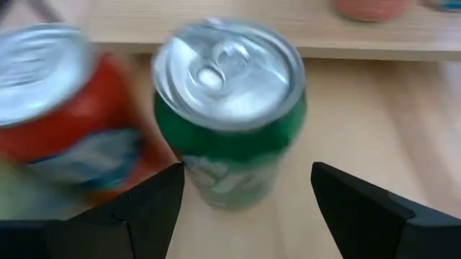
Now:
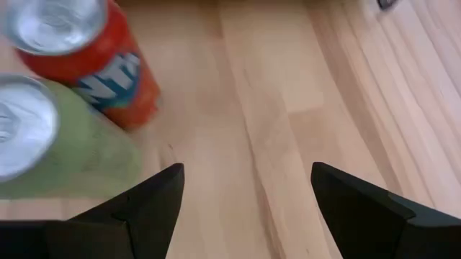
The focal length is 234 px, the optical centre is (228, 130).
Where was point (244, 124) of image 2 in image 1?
[276, 228]
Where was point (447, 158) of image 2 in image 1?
out of view
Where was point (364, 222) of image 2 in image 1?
on the gripper
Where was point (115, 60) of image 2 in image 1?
[88, 138]
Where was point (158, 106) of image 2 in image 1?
hidden
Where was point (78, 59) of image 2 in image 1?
[22, 137]
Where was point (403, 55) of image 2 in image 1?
out of view
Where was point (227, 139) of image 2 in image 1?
[248, 248]
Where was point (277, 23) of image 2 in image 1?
[333, 95]
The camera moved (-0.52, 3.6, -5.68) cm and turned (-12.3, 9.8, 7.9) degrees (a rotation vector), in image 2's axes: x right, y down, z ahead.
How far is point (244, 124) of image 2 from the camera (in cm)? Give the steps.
Match in image 1: (276, 228)
Lens distortion: small
Corrected for the turn = (276, 228) rotated by (12.3, -9.8, -7.9) degrees = (242, 167)
Parallax in y = 167 - 124 = 43 px
Pixels from centre = 167 - 130 = 37 px
Depth = (focal length × move down - pixels from centre × move ahead) / parallax = (234 × 3.6 - 37 × (-5.68)) / 43 = (842.4 - (-210.16)) / 43 = 1052.56 / 43 = 24.5 cm
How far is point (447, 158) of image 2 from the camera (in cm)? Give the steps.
Match in image 1: out of view, so can't triangulate
Depth ≈ 24.3 cm
